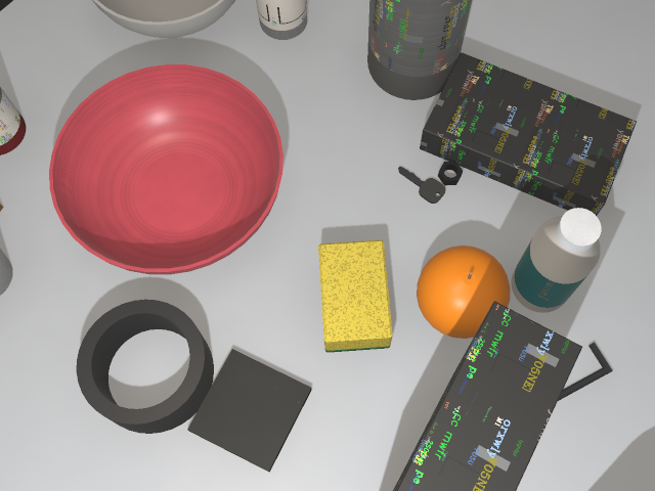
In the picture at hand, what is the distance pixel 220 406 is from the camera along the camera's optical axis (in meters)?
0.664

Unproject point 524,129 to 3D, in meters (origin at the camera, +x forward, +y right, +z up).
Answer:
(0.718, 0.176, 0.104)

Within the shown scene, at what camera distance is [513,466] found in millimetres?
448

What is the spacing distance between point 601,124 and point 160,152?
0.401 meters

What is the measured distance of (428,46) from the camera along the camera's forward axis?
0.695 meters

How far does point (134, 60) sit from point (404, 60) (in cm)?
26.8

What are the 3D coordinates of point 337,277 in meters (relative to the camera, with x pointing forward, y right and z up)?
(0.672, 0.008, -0.027)

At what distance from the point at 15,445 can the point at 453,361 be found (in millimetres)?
363

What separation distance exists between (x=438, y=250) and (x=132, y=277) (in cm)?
26.9

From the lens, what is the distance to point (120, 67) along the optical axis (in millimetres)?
795

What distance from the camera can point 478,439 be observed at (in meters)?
0.454

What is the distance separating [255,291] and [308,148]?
14.6 centimetres

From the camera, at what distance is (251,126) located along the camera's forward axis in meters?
0.733

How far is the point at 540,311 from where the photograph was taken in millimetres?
693

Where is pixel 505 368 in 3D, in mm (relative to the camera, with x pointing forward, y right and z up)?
(468, 103, -72)

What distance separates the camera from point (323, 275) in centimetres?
67.2

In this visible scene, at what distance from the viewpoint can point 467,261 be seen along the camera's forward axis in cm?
64.1
